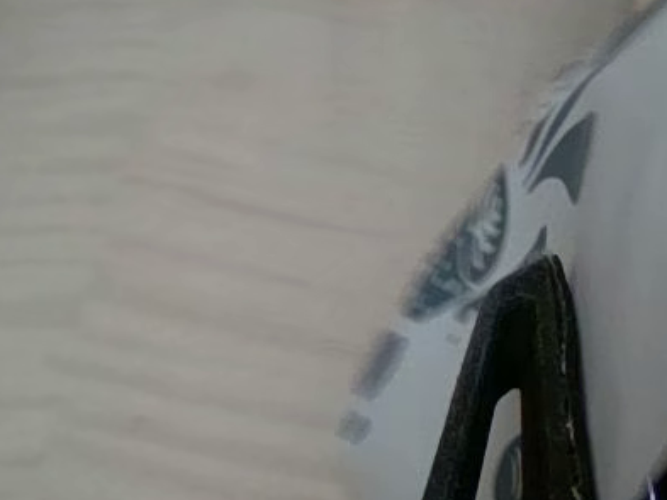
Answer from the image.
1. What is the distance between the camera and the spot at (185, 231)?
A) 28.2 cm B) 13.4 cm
A
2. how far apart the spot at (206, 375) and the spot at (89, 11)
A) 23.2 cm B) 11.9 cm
B
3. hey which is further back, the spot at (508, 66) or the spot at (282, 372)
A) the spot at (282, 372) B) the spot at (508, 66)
B
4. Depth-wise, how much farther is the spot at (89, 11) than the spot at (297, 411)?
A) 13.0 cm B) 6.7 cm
B
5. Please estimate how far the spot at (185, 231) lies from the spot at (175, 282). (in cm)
1.4 cm
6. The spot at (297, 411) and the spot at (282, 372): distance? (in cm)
1.1 cm
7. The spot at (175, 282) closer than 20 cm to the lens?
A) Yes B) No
B
